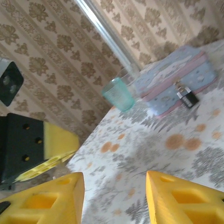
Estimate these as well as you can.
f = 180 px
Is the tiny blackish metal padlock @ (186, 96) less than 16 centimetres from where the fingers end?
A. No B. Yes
A.
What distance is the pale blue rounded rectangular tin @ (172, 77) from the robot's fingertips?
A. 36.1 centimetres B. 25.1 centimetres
A.
